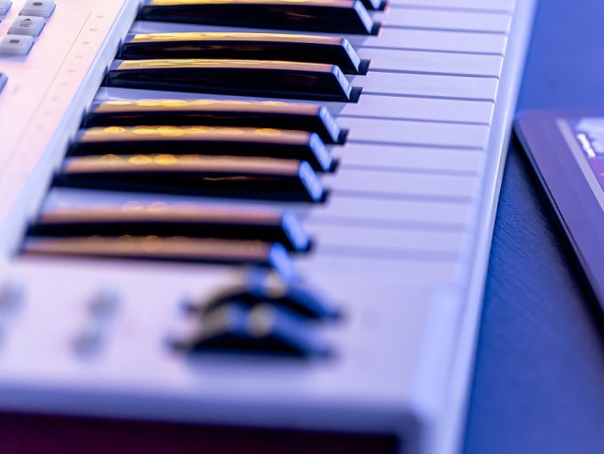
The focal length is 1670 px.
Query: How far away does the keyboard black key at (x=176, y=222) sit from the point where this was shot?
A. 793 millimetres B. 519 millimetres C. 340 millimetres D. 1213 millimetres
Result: B. 519 millimetres
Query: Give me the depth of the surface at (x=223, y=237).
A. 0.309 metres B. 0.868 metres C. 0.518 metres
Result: C. 0.518 metres
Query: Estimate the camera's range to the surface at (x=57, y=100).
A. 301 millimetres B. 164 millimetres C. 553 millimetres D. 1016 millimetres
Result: C. 553 millimetres
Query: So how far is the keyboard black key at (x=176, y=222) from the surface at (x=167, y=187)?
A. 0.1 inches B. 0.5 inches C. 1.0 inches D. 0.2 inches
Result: C. 1.0 inches
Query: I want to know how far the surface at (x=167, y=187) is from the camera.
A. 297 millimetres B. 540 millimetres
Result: B. 540 millimetres
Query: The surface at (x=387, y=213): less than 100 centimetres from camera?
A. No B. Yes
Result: B. Yes
